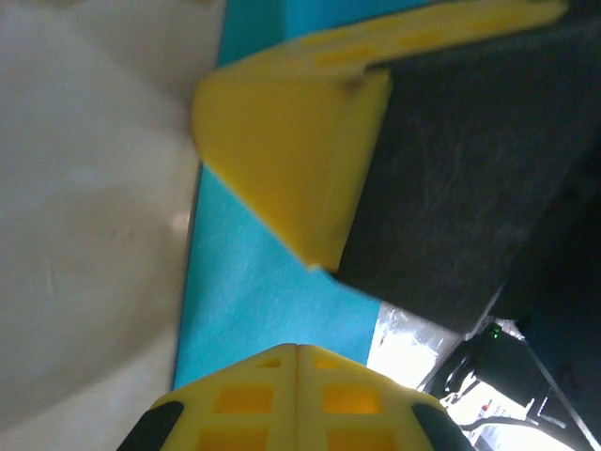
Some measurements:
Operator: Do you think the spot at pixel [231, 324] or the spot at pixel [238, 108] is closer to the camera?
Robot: The spot at pixel [238, 108].
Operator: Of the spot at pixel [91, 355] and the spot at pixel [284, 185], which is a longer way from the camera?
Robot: The spot at pixel [91, 355].
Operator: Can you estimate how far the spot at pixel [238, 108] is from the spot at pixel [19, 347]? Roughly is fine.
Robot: 6 cm.
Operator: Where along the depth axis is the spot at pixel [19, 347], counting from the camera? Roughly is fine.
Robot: 7 cm.
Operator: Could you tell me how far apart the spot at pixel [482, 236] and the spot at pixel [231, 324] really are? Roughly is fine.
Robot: 8 cm.
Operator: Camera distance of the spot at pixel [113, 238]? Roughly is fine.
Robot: 8 cm.
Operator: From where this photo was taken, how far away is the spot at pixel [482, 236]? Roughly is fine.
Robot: 6 cm.
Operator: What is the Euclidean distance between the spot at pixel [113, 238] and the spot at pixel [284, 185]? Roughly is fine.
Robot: 4 cm.
